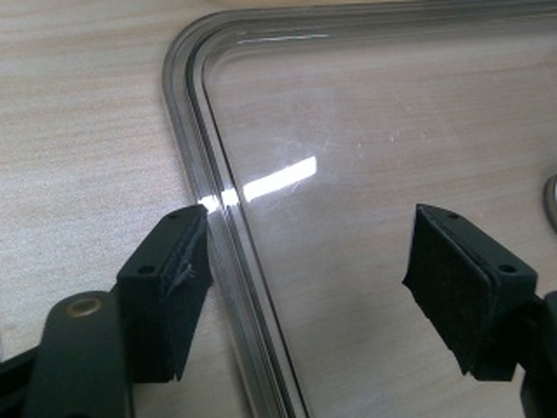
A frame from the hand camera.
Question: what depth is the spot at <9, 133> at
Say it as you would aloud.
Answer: ten centimetres

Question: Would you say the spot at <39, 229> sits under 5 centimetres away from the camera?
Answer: nope

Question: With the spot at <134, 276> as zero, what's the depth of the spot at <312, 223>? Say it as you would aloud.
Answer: six centimetres

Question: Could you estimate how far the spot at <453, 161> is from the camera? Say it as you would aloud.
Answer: fifteen centimetres

